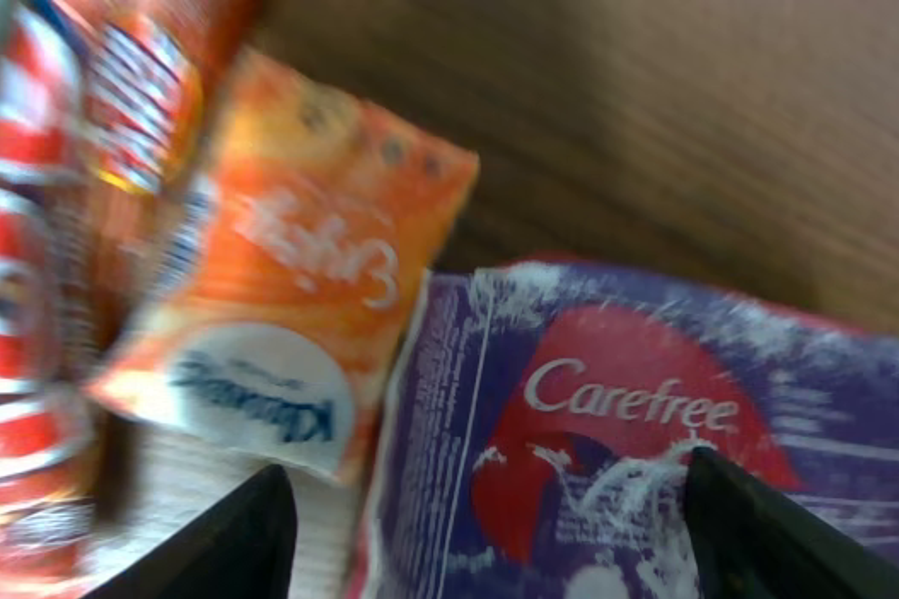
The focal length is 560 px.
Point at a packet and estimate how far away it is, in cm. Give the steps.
Position in the image: (255, 352)
Opposite edges: (218, 443), (369, 103)
Span in the image = √((369 - 218)² + (443 - 103)²) = 372 px
Real span ≈ 7.0 cm
Depth = focal length · real span / span in the image = 560 · 7.0 / 372 = 10.5 cm
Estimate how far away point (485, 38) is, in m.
0.147
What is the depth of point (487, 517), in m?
0.084
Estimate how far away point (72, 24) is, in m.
0.091
